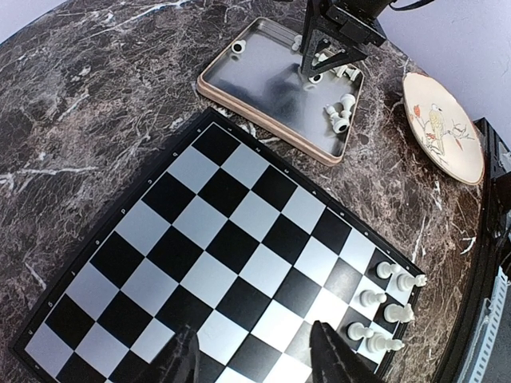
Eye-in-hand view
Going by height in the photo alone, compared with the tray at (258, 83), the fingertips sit lower.
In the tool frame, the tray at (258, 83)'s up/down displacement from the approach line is 0.081 meters up.
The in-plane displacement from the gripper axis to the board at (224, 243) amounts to 0.021 meters to the left and 0.032 meters down.
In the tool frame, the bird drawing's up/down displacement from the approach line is 0.058 meters up.
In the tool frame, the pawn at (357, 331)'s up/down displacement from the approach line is 0.102 meters down.
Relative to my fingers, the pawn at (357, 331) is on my right.
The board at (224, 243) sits 0.117 meters from the gripper's fingertips.
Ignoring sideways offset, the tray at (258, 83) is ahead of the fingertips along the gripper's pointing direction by 0.255 meters.
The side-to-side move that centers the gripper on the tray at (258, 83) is 0.007 meters to the right.
